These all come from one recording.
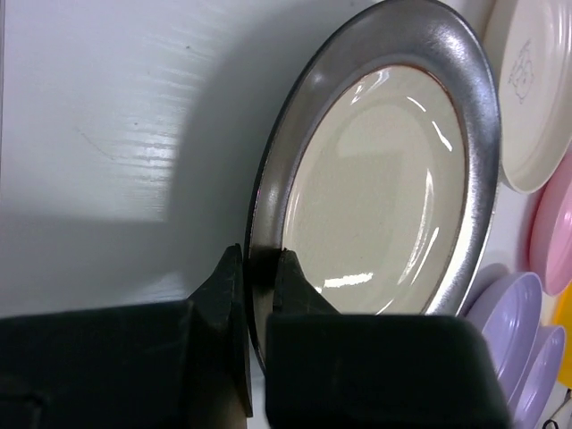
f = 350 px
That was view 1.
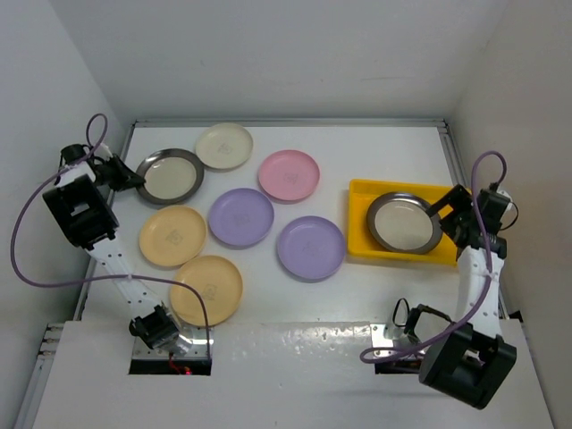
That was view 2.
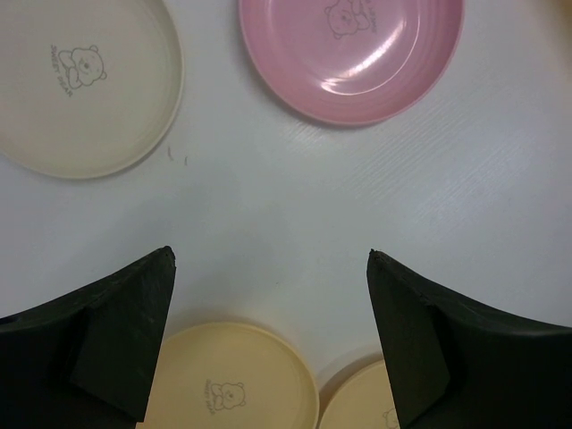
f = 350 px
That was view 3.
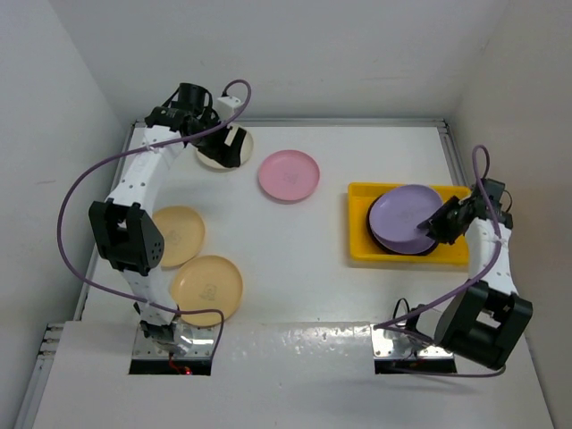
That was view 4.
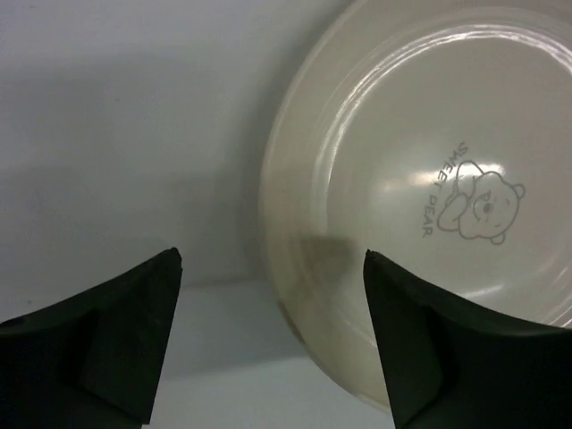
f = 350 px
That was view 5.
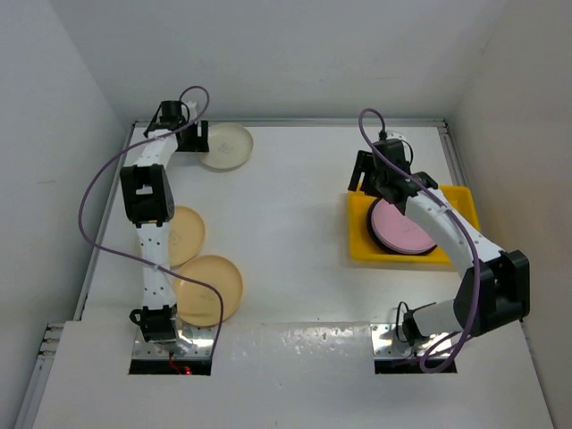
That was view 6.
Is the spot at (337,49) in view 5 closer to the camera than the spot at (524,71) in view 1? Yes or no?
yes

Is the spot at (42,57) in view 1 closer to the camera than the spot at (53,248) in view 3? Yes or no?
yes

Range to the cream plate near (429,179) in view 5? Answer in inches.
6 inches

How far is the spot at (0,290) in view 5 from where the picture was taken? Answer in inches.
6 inches

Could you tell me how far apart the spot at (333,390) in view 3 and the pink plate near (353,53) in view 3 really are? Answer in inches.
14 inches

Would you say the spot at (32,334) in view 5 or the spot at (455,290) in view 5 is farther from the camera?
the spot at (455,290) in view 5

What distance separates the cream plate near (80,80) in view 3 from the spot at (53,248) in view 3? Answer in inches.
6 inches

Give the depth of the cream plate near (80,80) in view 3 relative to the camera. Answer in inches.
12 inches

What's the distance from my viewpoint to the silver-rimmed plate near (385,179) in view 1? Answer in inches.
8 inches

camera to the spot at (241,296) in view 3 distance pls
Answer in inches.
14 inches

